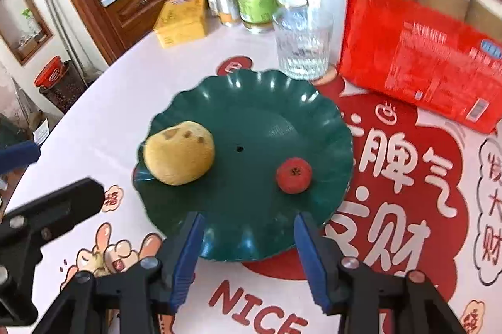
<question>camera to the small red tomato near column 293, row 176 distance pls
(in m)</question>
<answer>0.216 metres</answer>
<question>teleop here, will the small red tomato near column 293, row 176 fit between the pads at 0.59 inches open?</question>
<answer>No</answer>
